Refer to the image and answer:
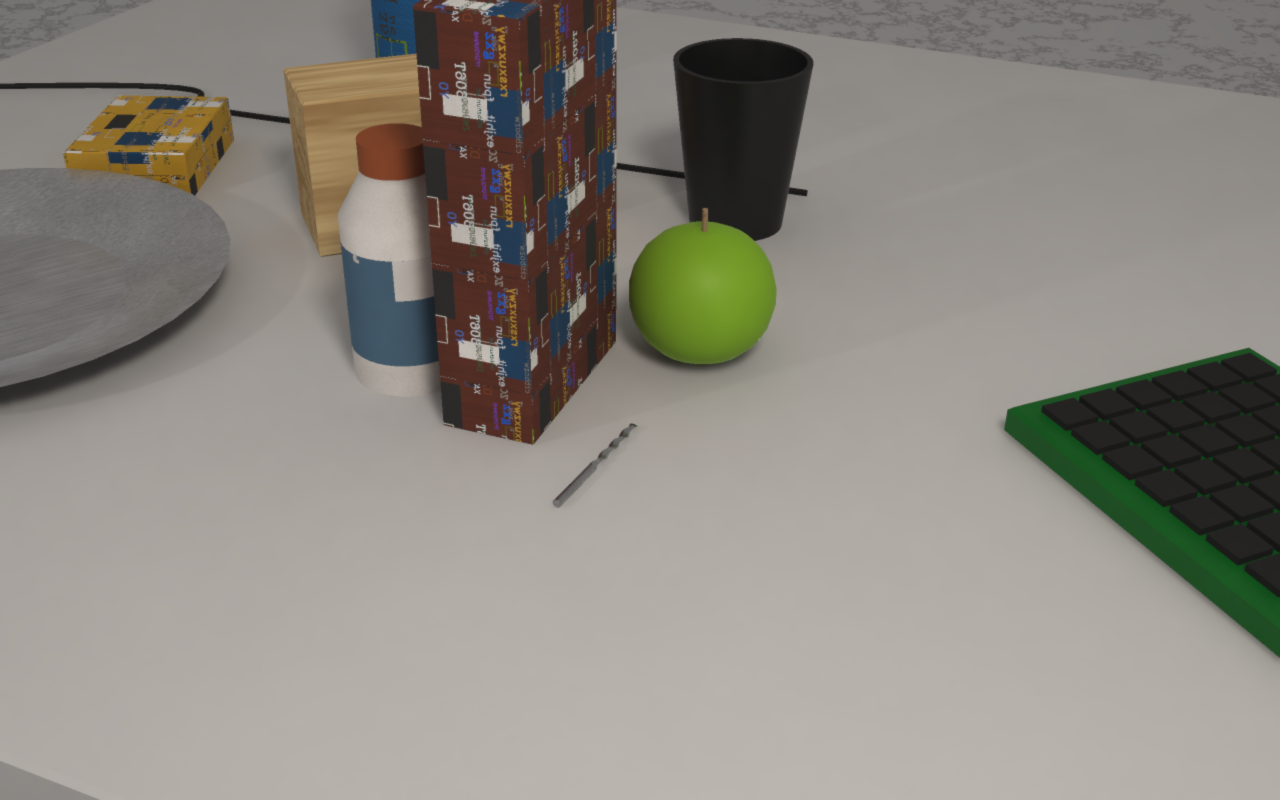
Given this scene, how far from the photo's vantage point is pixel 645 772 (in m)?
0.44

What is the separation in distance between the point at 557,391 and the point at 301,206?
24.7 cm

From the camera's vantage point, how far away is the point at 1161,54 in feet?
10.73

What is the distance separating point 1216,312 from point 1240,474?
6.75 inches

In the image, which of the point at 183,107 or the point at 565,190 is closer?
the point at 565,190

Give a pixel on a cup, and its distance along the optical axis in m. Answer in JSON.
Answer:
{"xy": [740, 128], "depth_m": 0.724}

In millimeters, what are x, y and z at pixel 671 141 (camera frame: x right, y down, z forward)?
(19, -157, 886)

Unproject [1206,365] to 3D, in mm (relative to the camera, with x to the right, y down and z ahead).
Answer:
(243, -15, 625)

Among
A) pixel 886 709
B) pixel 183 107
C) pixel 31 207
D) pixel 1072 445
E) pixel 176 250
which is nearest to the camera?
pixel 886 709

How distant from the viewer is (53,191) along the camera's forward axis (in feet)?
2.55

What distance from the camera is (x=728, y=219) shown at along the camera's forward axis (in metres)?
0.76

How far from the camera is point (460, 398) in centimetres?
59.9

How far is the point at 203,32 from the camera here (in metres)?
1.06

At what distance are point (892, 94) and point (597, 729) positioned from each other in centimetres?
61.3

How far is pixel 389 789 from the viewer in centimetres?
43.7

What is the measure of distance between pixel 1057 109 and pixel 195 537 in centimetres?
63.5

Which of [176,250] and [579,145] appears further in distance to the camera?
[176,250]

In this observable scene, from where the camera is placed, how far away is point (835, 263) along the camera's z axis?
2.443 feet
